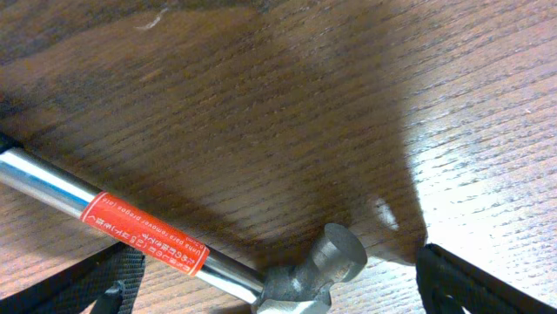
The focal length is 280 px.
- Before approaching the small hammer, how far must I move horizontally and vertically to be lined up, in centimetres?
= 0.4 right, then 0.3 down
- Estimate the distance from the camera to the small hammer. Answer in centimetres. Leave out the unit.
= 8.7
